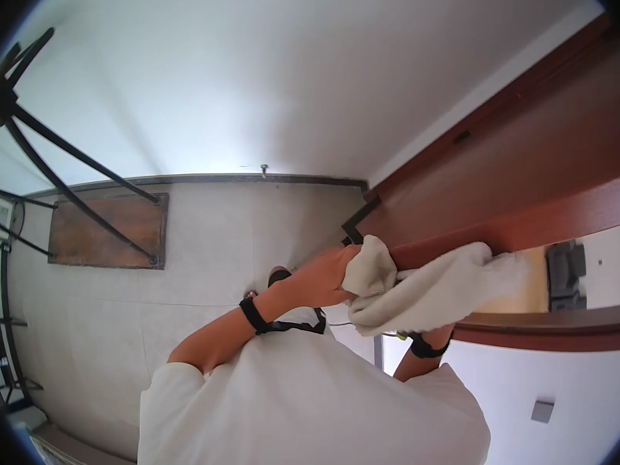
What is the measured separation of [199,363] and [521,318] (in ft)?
3.22

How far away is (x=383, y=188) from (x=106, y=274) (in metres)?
1.96

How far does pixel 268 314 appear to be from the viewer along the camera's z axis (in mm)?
366

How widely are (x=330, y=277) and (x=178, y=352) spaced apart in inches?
11.67

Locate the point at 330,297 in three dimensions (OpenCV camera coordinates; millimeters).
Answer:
(33, 107, 380)

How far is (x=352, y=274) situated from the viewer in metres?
0.35

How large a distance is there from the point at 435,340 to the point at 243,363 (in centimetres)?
29.0

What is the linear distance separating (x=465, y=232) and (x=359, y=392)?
0.23 metres

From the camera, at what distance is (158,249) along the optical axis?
1237 mm

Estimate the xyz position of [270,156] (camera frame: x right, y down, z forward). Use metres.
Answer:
(-0.231, -0.440, 1.321)

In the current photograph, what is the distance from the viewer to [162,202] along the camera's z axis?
4.208 feet

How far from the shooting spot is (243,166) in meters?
1.32

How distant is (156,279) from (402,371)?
140.7 centimetres

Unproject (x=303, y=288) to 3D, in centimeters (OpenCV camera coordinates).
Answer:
(-1.1, 9.0, 37.7)

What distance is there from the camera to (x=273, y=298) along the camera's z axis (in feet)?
1.22

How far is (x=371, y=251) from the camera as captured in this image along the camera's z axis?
1.156 feet

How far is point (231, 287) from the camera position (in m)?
1.31

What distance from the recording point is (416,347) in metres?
0.32
